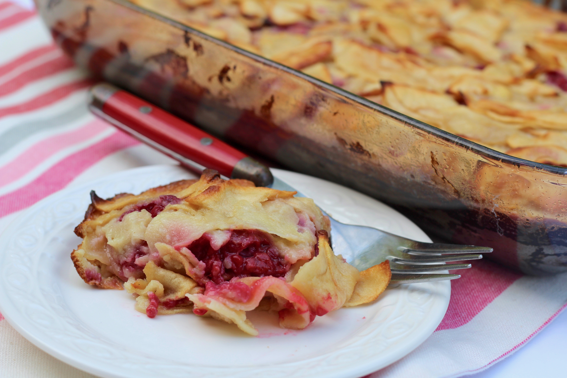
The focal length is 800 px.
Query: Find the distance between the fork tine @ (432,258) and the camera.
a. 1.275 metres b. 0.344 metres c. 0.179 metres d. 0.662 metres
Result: b
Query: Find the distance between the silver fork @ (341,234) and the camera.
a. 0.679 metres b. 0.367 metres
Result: b
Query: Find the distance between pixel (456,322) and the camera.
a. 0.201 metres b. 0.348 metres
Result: b
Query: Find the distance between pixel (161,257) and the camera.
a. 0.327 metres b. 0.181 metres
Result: a
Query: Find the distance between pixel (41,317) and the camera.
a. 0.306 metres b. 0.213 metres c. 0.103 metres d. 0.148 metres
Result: a
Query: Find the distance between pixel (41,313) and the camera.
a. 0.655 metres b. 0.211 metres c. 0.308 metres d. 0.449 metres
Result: c
